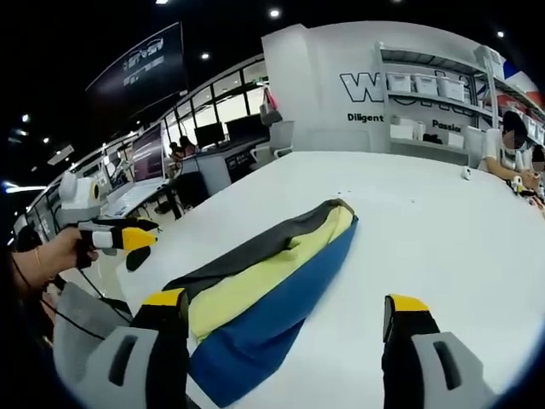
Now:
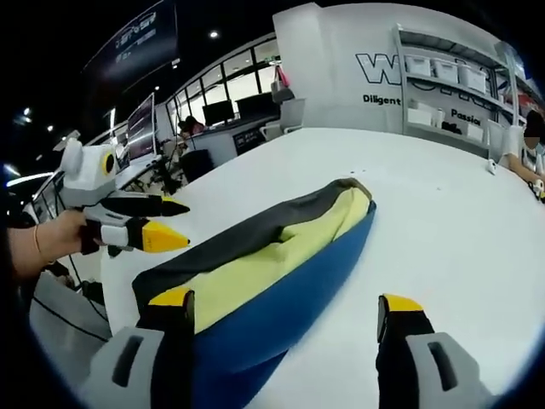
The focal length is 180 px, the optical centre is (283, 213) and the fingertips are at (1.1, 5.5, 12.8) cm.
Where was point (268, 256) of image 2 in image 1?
[282, 259]
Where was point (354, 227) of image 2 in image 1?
[342, 235]
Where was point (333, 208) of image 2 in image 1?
[326, 222]
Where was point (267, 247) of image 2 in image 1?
[280, 253]
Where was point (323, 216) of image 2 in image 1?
[318, 228]
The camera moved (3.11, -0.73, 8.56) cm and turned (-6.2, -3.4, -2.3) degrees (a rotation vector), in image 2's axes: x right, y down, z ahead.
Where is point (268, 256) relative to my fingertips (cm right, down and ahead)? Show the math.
In image 1: (282, 259)
Lens distortion: small
Corrected for the turn = (282, 259) rotated by (6.2, 3.4, 2.3) degrees = (291, 239)
Parallax in x = 291 - 268 = 23 px
Pixels from centre = 291 - 283 = 8 px
Depth = (focal length * move right - pixels from centre * move ahead) / parallax = (180 * 3.11 - 8 * 8.56) / 23 = (559.8 - 68.48) / 23 = 491.32 / 23 = 21.4 cm
Right of the camera = (x - centre x) * depth / focal length = (268 - 283) * 21.4 / 180 = -1.8 cm
Down from the camera = (y - centre y) * depth / focal length = (256 - 213) * 21.4 / 180 = 5.1 cm
From the fingertips = (right, down, depth) - fingertips = (-1.8, 5.1, 21.4) - (1.1, 5.5, 12.8) = (-2.9, -0.4, 8.6) cm
Between the fingers? no
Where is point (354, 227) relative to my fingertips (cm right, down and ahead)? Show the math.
In image 1: (342, 235)
Lens distortion: small
Corrected for the turn = (342, 235) rotated by (6.2, 3.4, 2.3) degrees = (353, 218)
Parallax in y = 218 - 227 = -9 px, too small to triangulate
Estimated depth ≈ 21.6 cm
Right of the camera ≈ 9.1 cm
Down from the camera ≈ 1.9 cm
From the fingertips = (right, down, depth) - fingertips = (9.1, 1.9, 21.6) - (1.1, 5.5, 12.8) = (8.0, -3.6, 8.8) cm
Between the fingers? no
